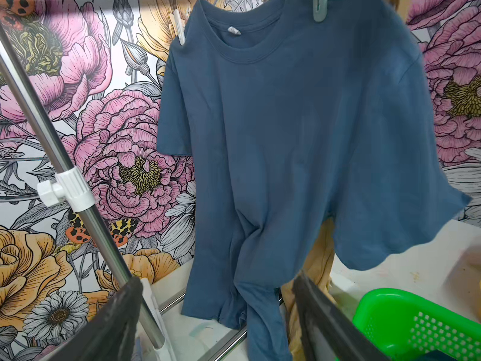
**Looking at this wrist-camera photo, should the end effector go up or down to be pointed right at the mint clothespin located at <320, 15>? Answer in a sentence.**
Nudge it up.

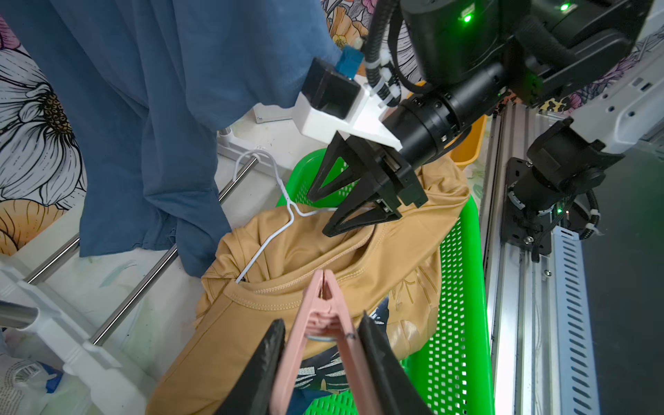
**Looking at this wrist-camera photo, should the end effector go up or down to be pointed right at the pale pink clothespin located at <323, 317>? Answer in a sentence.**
Nudge it up.

